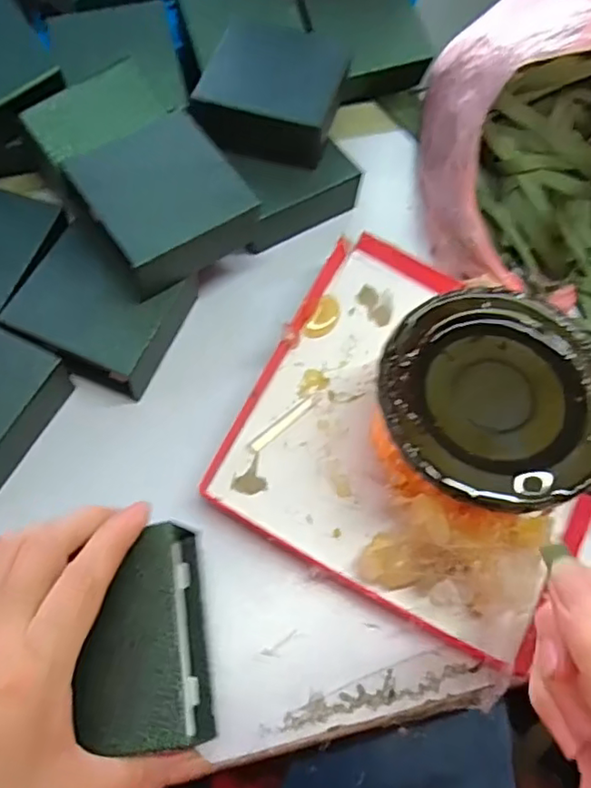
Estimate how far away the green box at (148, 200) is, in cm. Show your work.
Endpoints: (125, 135), (212, 263)
Actual size ≈ 9.8 cm
Size in the image = √((212 - 125)² + (263 - 135)²) = 155 px
Focal length ≈ 600 px
Distance from the camera = focal length × actual size / size in the image = 600 × 9.8 / 155 = 37.9 cm
